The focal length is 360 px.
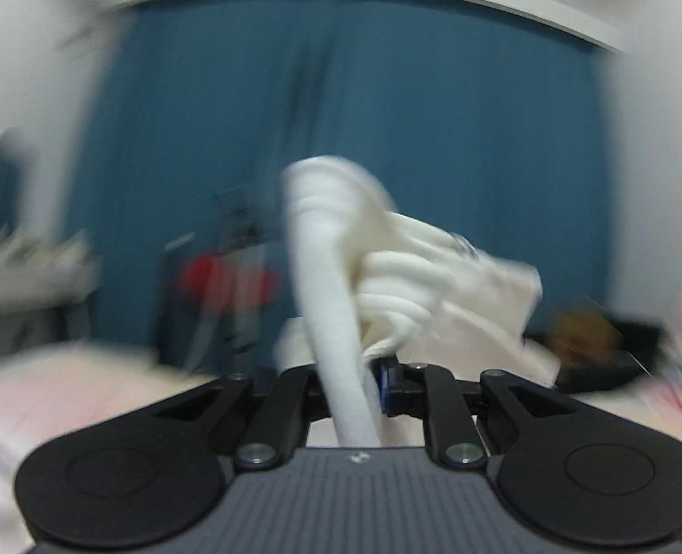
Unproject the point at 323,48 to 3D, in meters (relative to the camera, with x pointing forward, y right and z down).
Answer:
(1.633, -0.113, -1.228)

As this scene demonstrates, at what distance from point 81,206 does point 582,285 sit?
2.957 meters

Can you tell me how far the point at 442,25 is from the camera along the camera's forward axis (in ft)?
5.194

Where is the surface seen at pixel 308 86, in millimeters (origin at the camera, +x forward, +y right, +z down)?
(1649, -180, -980)

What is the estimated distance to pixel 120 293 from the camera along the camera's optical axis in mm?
1737

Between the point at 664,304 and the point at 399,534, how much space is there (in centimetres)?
192.3

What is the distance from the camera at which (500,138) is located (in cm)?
160.0

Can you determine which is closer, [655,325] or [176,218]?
[655,325]

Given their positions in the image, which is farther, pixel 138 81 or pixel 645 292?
pixel 138 81

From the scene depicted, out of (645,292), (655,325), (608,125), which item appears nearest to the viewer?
(655,325)

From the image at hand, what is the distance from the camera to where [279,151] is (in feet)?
5.483

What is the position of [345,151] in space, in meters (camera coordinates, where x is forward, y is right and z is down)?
(1.643, 0.018, -0.603)

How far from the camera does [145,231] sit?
5.641 ft

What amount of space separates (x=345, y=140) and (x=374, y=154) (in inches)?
6.12

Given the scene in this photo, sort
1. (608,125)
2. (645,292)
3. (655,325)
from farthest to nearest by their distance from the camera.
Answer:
(608,125) > (645,292) > (655,325)

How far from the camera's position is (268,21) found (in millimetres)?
1639

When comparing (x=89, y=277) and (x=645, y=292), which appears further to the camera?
(x=89, y=277)

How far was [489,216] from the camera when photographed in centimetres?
161.9

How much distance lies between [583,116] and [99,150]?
9.538 ft

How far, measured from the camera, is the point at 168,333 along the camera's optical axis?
124.3 cm

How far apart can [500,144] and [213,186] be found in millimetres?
1485

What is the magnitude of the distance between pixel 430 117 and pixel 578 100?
97.3 centimetres

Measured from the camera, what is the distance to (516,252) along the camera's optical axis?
1.616 metres
